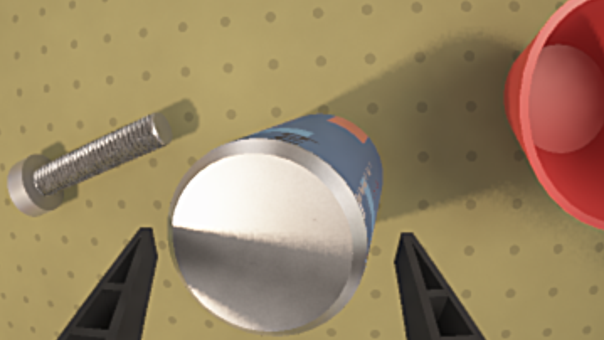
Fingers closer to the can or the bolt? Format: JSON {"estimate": "can"}
